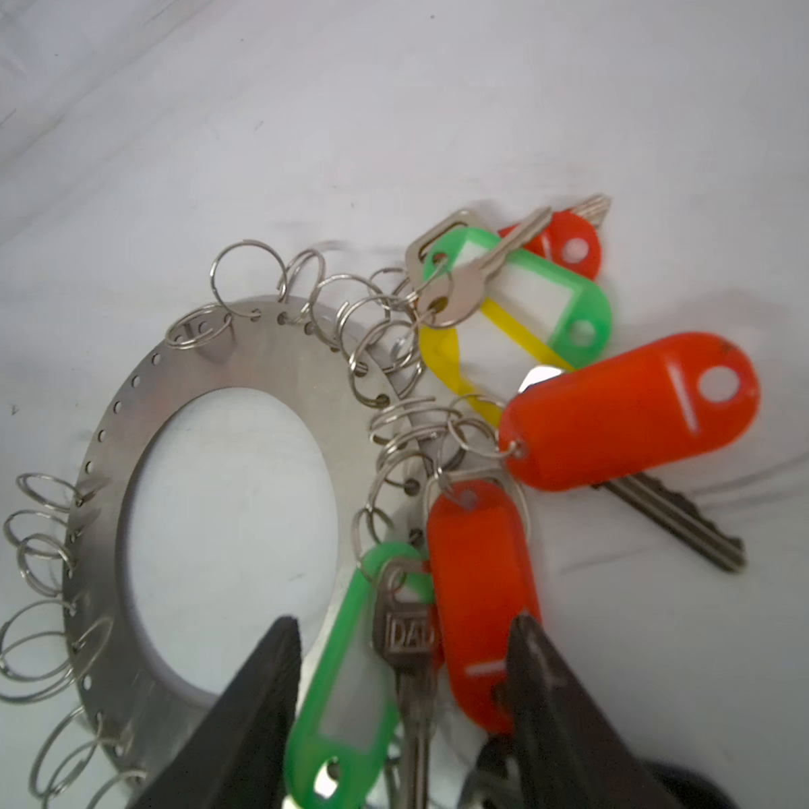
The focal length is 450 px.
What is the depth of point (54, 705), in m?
0.154
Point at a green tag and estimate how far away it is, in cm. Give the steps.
Position in the image: (345, 723)
Edges: (310, 681), (398, 716)
Apparent size = sqrt((398 - 310)**2 + (716 - 681)**2) = 95 px
Physical size ~ 2.0 cm
Depth = focal length * physical size / apparent size = 450 * 2.0 / 95 = 9.5 cm
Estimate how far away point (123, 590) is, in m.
0.153
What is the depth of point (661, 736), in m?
0.089
